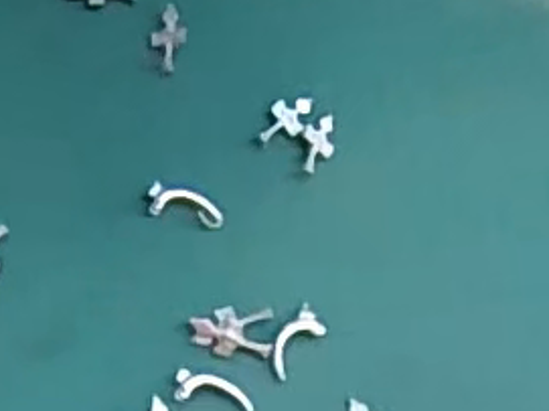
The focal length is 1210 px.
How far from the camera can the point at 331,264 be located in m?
0.327

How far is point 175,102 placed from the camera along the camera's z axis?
0.335 metres

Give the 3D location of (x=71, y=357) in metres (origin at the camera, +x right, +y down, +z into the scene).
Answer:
(-0.051, 0.038, 0.304)

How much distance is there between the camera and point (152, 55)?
13.31 inches

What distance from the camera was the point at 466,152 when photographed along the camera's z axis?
347mm

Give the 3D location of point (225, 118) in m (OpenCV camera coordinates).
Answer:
(-0.014, -0.024, 0.336)

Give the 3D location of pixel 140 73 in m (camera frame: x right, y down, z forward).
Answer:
(-0.037, -0.037, 0.336)

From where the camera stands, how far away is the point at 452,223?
1.112 ft

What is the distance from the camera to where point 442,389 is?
0.322 m

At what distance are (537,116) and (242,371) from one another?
114 mm

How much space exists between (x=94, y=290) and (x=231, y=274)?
36 millimetres

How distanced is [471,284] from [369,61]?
2.68 inches

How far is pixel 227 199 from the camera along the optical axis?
1.071 feet

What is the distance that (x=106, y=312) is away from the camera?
30.9 centimetres

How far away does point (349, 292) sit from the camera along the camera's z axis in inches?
12.82
